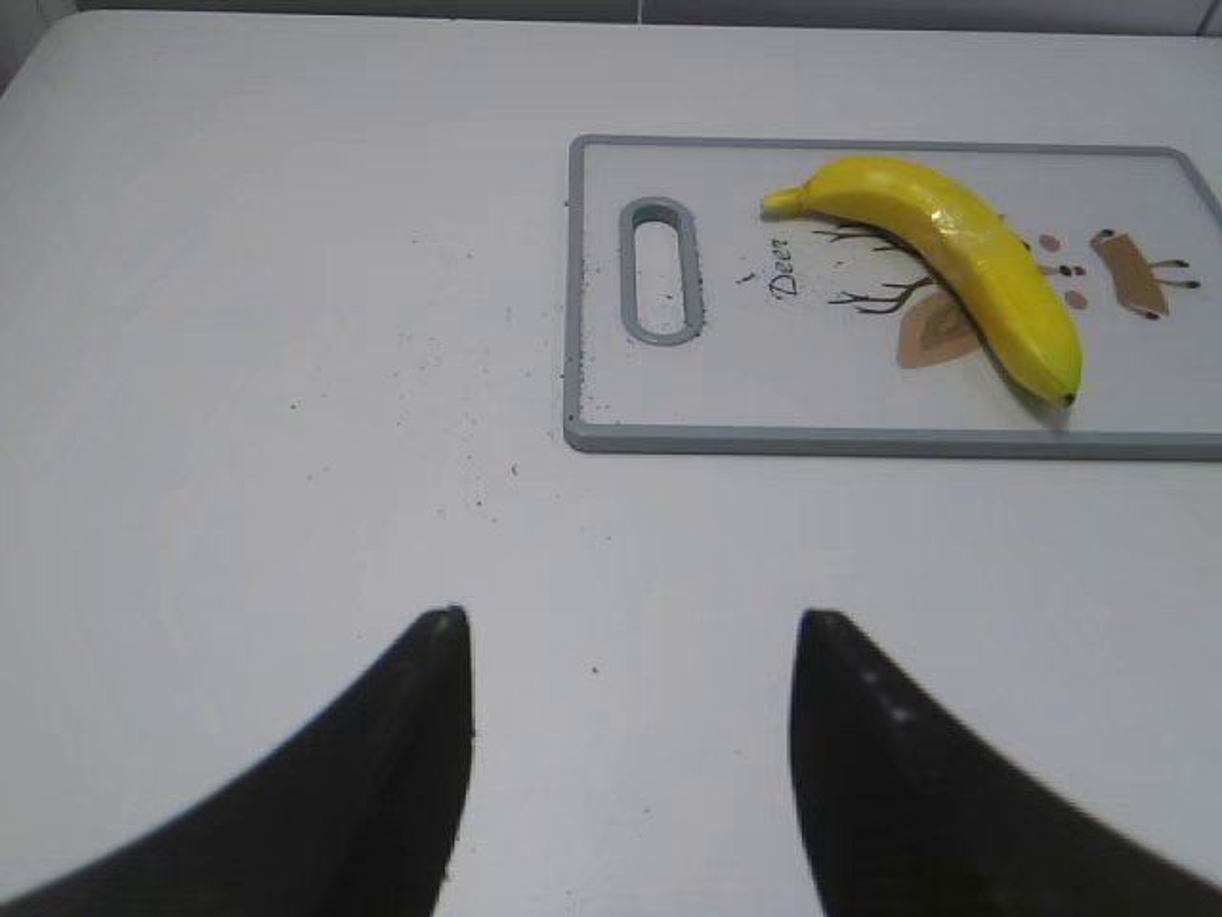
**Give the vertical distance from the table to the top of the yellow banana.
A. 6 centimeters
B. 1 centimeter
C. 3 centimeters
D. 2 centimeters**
C

